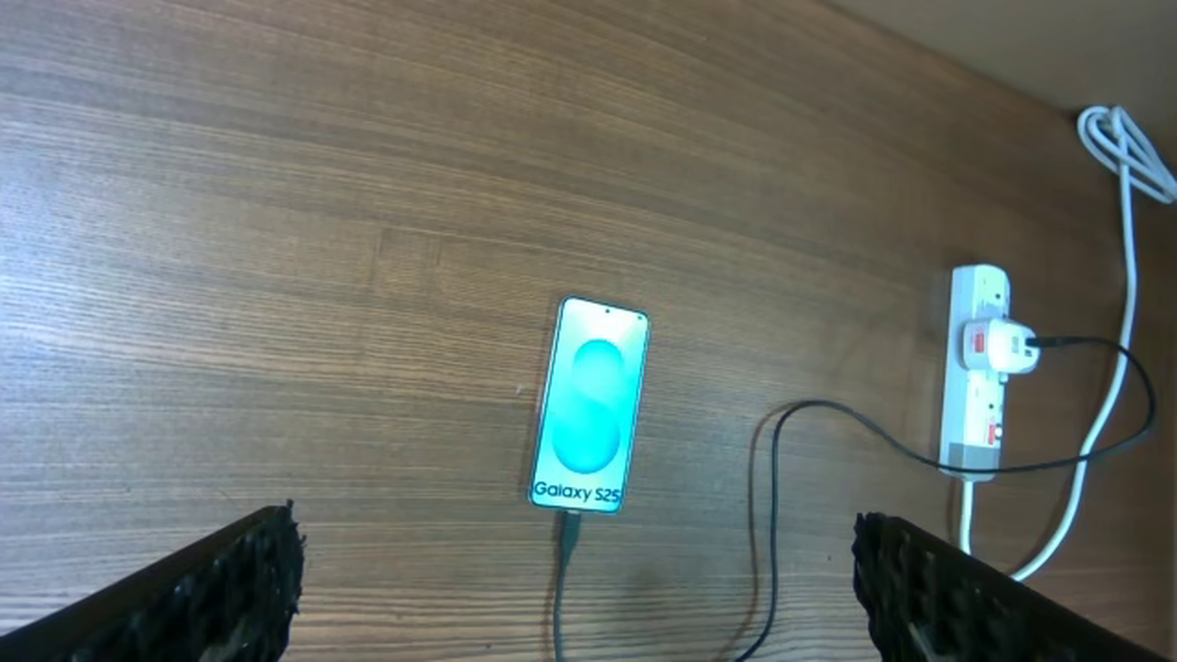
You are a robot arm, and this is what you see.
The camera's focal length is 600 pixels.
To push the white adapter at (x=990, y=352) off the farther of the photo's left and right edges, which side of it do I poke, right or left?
Right.
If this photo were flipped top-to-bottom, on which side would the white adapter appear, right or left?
Right.
